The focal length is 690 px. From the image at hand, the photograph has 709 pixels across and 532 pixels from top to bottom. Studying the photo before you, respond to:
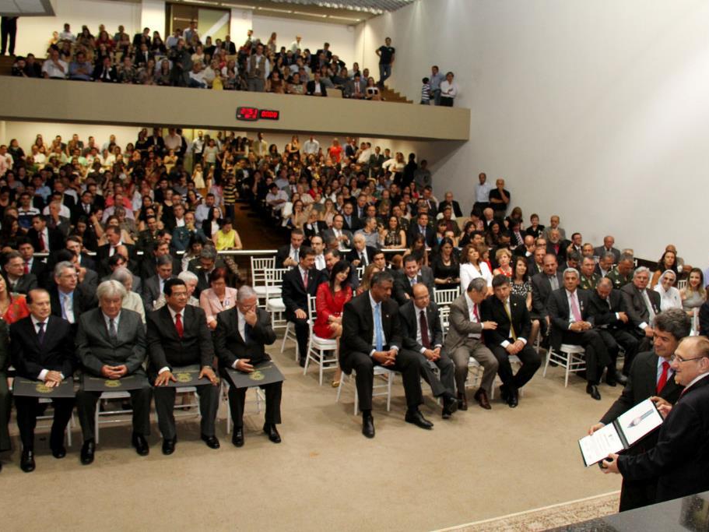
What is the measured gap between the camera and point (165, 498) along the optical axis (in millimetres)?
3840

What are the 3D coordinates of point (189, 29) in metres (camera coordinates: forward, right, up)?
(15.49, -3.70, 5.31)

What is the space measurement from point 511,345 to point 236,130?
8.31 m

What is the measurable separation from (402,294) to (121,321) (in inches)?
98.6

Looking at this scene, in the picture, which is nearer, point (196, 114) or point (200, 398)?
point (200, 398)

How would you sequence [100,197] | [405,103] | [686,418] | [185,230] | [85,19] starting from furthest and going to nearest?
[85,19] → [405,103] → [100,197] → [185,230] → [686,418]

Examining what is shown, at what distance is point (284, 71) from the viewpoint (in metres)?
14.0

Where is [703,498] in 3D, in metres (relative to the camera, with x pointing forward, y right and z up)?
(2.02, 1.02, -0.68)

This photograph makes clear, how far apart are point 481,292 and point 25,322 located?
333 cm

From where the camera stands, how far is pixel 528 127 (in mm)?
11456

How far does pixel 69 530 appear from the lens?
3452 mm

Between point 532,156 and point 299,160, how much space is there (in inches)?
213

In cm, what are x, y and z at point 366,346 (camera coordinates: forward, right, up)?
(514, 9, -60)

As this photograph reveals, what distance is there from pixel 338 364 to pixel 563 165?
6.44 metres

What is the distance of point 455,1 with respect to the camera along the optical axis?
13.5 m

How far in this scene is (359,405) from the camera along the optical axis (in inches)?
198

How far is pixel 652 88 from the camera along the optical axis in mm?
9112

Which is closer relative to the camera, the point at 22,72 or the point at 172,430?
the point at 172,430

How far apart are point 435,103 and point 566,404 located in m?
8.92

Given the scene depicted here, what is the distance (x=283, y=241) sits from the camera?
1159cm

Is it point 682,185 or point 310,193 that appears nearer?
point 682,185

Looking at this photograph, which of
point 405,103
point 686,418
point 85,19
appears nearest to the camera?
point 686,418

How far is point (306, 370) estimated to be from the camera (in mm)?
6226
